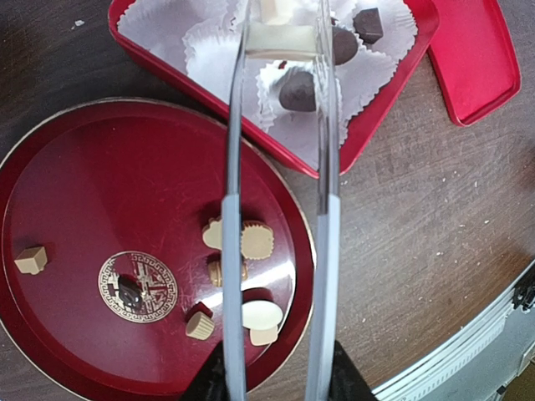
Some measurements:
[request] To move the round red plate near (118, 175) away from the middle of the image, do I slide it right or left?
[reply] Left
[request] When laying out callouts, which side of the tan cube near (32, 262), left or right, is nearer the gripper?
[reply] Right
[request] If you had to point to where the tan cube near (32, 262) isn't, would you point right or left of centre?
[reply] Right
